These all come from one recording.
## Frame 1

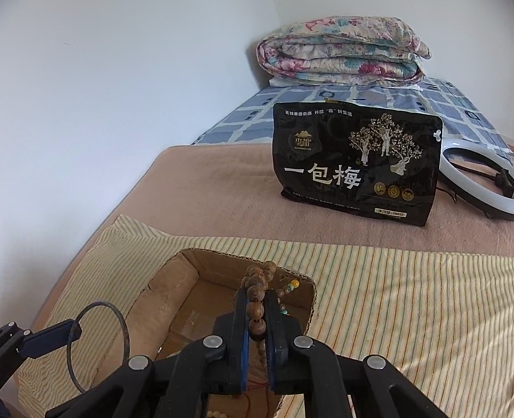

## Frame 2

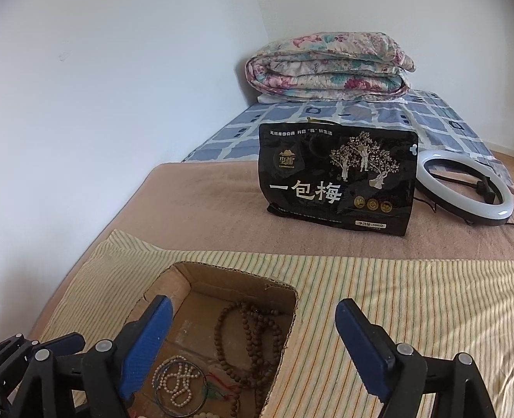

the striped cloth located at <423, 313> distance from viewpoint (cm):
20.9
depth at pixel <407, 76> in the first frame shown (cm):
73.4
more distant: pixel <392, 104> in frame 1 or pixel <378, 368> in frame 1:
pixel <392, 104> in frame 1
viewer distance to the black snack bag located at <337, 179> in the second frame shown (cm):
33.0
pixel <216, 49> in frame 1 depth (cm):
75.3
